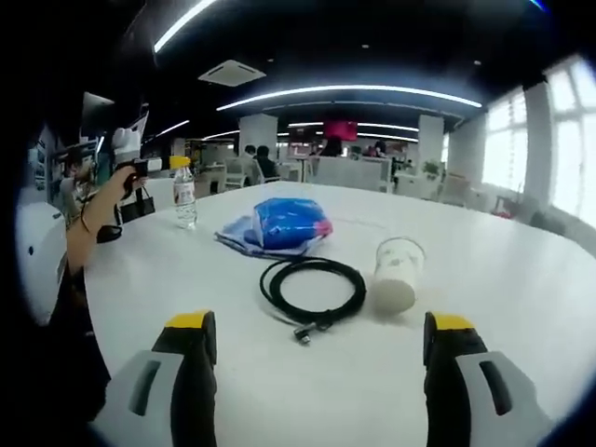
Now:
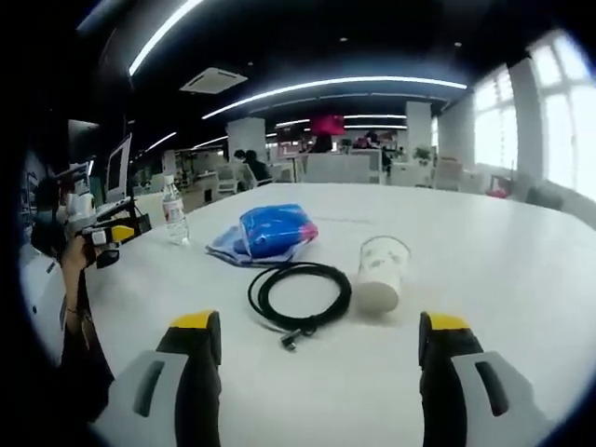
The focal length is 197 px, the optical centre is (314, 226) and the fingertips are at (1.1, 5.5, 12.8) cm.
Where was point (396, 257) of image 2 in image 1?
[413, 258]
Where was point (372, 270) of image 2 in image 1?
[390, 268]
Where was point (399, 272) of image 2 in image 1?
[416, 273]
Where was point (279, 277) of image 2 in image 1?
[291, 271]
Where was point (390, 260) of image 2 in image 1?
[408, 260]
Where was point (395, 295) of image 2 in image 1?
[412, 294]
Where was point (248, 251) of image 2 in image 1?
[260, 242]
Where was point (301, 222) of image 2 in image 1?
[316, 217]
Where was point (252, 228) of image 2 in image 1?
[267, 218]
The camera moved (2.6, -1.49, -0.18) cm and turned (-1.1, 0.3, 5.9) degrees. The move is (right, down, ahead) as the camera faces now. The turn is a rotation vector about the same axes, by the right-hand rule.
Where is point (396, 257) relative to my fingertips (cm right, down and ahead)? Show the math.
Same point in image 1: (413, 258)
Lens distortion: too large to triangulate
Estimated depth ≈ 22.0 cm
Right of the camera ≈ 9.8 cm
Down from the camera ≈ 3.7 cm
From the fingertips = (right, down, depth) - fingertips = (9.8, 3.7, 22.0) - (1.1, 5.5, 12.8) = (8.7, -1.8, 9.2) cm
If I closed now, would that point be between the fingertips? no
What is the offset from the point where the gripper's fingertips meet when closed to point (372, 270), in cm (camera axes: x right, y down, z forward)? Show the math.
Same point in image 1: (390, 268)
Lens distortion: too large to triangulate
Estimated depth ≈ 20.8 cm
Right of the camera ≈ 6.4 cm
Down from the camera ≈ 4.9 cm
From the fingertips = (right, down, depth) - fingertips = (6.4, 4.9, 20.8) - (1.1, 5.5, 12.8) = (5.3, -0.6, 8.0) cm
If I closed now, would that point be between the fingertips? no
